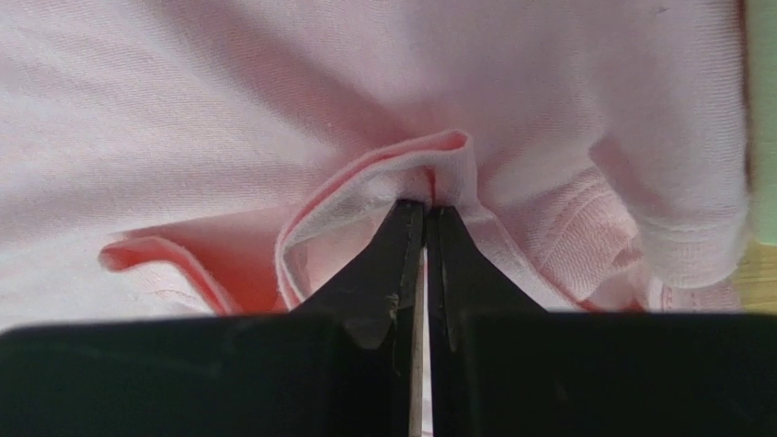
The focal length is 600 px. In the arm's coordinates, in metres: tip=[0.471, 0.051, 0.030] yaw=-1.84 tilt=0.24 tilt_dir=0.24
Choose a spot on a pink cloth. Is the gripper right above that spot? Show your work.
Pink cloth: at (226, 25)
Spot straight below the gripper: (428, 196)
Offset right in the image ≈ -0.045 m
Offset up in the image ≈ 0.046 m
Image right, in the arm's axes = (cos(yaw), sin(yaw)) = (cos(-1.84), sin(-1.84)) = (-0.266, -0.964)
Image up, in the arm's axes = (-sin(yaw), cos(yaw)) = (0.964, -0.266)
Move = offset right × image right + offset up × image up = -0.045 × (-0.266, -0.964) + 0.046 × (0.964, -0.266) = (0.056, 0.031) m
New position = tip + move = (0.471, 0.051) + (0.056, 0.031) = (0.527, 0.082) m
Distance to move = √(0.056² + 0.031²) = 0.064 m
Lined up (within 0.02 m)? 0.064 ≥ 0.02, so no
